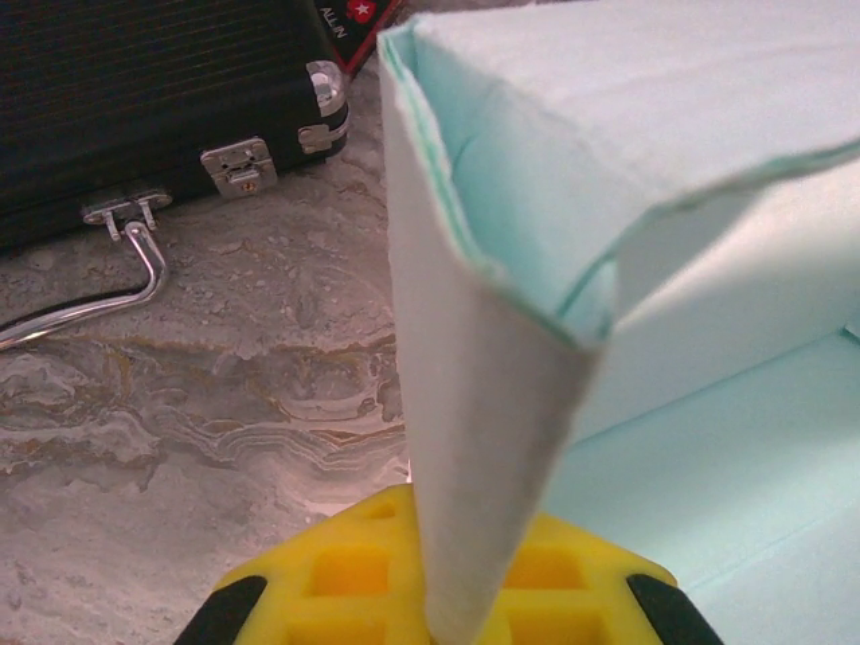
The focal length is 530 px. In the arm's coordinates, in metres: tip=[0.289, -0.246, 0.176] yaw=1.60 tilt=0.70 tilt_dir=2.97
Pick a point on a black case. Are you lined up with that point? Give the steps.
Black case: pixel (121, 90)
Spot straight below the gripper: (388, 478)
Error right in the image ≈ -0.108 m
Error up in the image ≈ 0.144 m
Image right, in the arm's axes = (cos(yaw), sin(yaw)) = (cos(1.60), sin(1.60)) = (-0.029, 1.000)
Image up, in the arm's axes = (-sin(yaw), cos(yaw)) = (-1.000, -0.029)
Move = error right × image right + error up × image up = -0.108 × (-0.029, 1.000) + 0.144 × (-1.000, -0.029) = (-0.141, -0.112) m
Target = tip + move = (0.289, -0.246) + (-0.141, -0.112) = (0.148, -0.358) m
Length of the move = √((-0.141)² + (-0.112)²) = 0.180 m
Lined up (within 0.02 m)? 0.180 ≥ 0.02, so no
